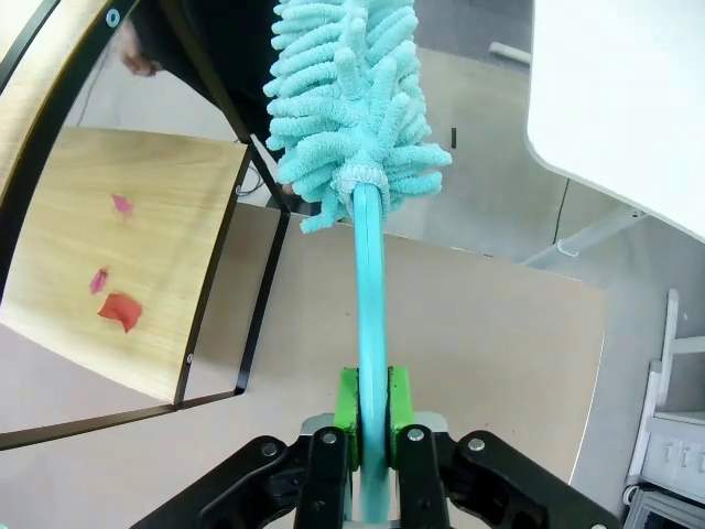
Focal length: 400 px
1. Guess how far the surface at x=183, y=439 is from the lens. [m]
~0.418 metres
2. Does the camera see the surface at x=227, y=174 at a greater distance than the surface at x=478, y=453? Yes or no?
yes
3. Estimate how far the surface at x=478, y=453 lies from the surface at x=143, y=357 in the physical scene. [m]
~0.255 metres
